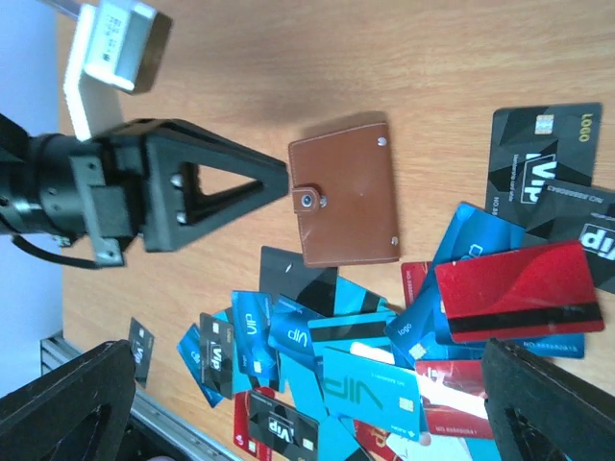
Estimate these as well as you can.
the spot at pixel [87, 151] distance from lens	17.0 centimetres
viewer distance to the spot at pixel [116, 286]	52.4 centimetres
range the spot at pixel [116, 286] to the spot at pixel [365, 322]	38.3 centimetres
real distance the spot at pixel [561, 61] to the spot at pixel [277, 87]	21.5 centimetres
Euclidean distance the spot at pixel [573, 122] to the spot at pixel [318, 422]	30.2 centimetres
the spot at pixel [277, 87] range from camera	34.0 centimetres
